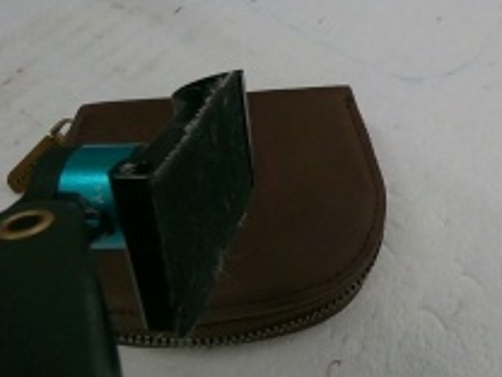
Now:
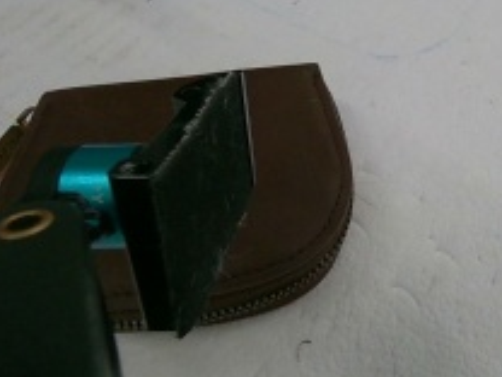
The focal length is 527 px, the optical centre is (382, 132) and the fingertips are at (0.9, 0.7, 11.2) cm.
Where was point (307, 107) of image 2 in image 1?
[341, 130]
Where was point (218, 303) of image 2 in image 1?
[254, 323]
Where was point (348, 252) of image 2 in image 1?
[377, 274]
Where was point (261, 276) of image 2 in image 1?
[299, 298]
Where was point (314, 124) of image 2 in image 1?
[348, 148]
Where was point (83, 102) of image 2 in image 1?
[120, 116]
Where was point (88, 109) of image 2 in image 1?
[124, 124]
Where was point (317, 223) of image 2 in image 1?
[352, 246]
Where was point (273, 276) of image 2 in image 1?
[310, 298]
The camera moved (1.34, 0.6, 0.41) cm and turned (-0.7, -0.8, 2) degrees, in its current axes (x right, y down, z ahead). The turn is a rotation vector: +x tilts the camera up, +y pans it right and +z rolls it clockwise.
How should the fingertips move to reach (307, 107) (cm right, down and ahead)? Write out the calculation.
In image 1: (341, 130)
Lens distortion: small
Corrected for the turn = (341, 130) rotated by (0.7, 0.8, -2) degrees = (348, 125)
Shift in x = 348 - 307 = 41 px
Pixels from centre = 348 - 382 = -34 px
Depth = (focal length * move right - pixels from centre * move ahead) / shift = (527 * 1.34 - (-34) * 0.41) / 41 = (706.18 - (-13.94)) / 41 = 720.12 / 41 = 17.6 cm
Right of the camera = (x - centre x) * depth / focal length = (307 - 382) * 17.6 / 527 = -2.5 cm
Down from the camera = (y - centre y) * depth / focal length = (107 - 132) * 17.6 / 527 = -0.8 cm
From the fingertips = (right, down, depth) - fingertips = (-2.5, -0.8, 17.6) - (0.9, 0.7, 11.2) = (-3.4, -1.5, 6.4) cm
Between the fingers? no
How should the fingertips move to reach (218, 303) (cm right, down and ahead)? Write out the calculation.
In image 1: (254, 323)
Lens distortion: small
Corrected for the turn = (254, 323) rotated by (0.7, 0.8, -2) degrees = (269, 319)
Shift in x = 269 - 218 = 51 px
Pixels from centre = 269 - 382 = -113 px
Depth = (focal length * move right - pixels from centre * move ahead) / shift = (527 * 1.34 - (-113) * 0.41) / 51 = (706.18 - (-46.33)) / 51 = 752.51 / 51 = 14.8 cm
Right of the camera = (x - centre x) * depth / focal length = (218 - 382) * 14.8 / 527 = -4.6 cm
Down from the camera = (y - centre y) * depth / focal length = (303 - 132) * 14.8 / 527 = 4.8 cm
From the fingertips = (right, down, depth) - fingertips = (-4.6, 4.8, 14.8) - (0.9, 0.7, 11.2) = (-5.5, 4.1, 3.6) cm
Between the fingers? no
